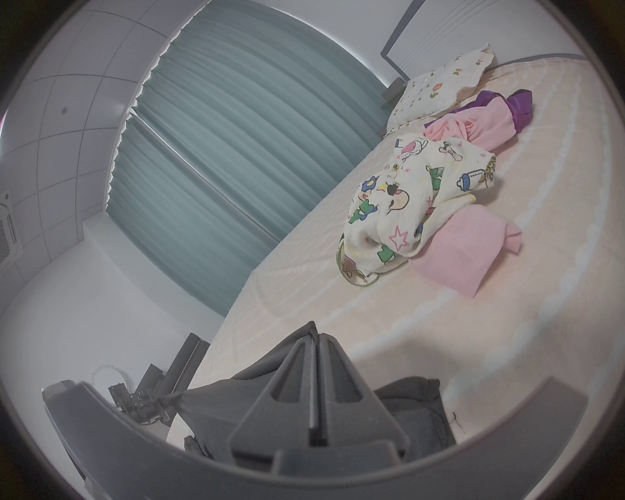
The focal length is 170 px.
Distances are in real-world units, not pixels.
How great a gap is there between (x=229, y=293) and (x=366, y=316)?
2290 millimetres

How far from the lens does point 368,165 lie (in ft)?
2.576

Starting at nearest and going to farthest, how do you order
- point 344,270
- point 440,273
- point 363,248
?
point 440,273 < point 363,248 < point 344,270

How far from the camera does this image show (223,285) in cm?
203.1

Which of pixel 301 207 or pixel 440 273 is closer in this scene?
pixel 440 273

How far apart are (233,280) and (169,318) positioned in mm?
1091

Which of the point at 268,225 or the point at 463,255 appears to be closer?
the point at 463,255

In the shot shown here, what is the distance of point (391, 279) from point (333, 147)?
1419 mm

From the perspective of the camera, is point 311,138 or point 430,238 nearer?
point 430,238

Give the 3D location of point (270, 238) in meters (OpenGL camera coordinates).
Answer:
(-0.426, 0.115, -1.689)

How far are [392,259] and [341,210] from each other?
446 millimetres

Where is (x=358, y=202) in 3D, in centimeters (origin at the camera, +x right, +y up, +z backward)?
(8.1, 8.3, -28.1)

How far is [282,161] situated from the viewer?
1.358 meters

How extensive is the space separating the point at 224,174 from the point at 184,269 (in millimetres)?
1389

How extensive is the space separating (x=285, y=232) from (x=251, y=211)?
1.308 feet

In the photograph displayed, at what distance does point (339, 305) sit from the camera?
0.261 m

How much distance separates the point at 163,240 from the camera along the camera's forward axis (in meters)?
1.685

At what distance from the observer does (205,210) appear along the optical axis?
156.2cm

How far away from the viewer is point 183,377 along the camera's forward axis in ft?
4.506

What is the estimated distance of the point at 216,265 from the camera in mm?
1886

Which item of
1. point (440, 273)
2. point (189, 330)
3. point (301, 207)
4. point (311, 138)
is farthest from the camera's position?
point (189, 330)

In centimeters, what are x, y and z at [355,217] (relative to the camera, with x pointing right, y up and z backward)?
(6.5, 4.8, -24.7)

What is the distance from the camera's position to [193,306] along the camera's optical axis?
2.090m
